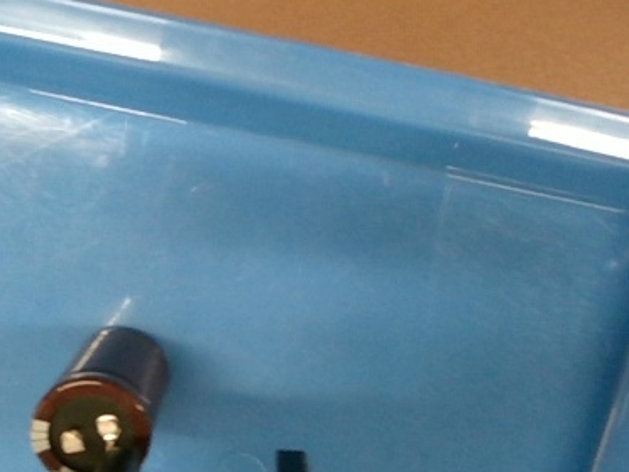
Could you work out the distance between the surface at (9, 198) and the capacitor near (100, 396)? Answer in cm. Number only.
7.4
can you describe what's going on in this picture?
it's a view into a shiny blue plastic tray sitting on a brownish-orange surface. a dark cylindrical component with two metal terminals lies inside, and a small black thing pokes in at the bottom edge. bright light reflects off the tray's rim.
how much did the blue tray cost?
can't tell from the photo
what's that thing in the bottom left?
it looks like a dark electrolytic capacitor lying on its side.
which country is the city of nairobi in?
kenya
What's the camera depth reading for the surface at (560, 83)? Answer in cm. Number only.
20.5
